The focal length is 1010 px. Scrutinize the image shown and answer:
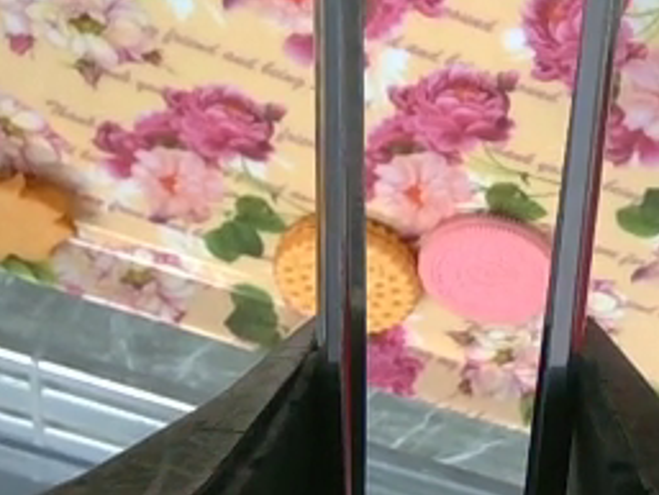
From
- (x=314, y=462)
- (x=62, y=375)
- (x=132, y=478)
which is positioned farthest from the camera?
(x=62, y=375)

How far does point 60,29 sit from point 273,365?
8.19 inches

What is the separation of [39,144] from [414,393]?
5.88 inches

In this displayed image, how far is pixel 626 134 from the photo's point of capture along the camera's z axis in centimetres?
27.3

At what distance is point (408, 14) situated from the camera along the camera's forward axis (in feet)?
0.870

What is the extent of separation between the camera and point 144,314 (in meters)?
0.364

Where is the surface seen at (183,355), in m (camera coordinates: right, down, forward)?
(-0.055, 0.041, 0.404)

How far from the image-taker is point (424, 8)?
263 mm

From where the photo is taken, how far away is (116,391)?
43.2 centimetres

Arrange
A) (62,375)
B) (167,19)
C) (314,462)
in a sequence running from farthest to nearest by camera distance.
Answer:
(62,375), (167,19), (314,462)

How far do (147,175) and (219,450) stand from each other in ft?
0.810

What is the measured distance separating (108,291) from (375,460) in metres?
0.133

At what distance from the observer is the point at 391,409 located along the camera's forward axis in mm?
396

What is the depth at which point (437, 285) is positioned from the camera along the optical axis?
0.322 m

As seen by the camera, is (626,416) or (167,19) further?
(167,19)

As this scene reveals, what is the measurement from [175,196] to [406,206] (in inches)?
3.03

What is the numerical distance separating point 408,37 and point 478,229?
0.066 m

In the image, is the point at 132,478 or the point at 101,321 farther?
the point at 101,321

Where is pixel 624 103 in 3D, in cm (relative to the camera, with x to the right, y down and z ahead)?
(8.0, -3.9, 26.7)

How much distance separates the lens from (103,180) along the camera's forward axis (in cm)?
34.1

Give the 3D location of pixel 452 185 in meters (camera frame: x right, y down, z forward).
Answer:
(0.037, -0.018, 0.302)

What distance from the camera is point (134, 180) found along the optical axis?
0.337 metres
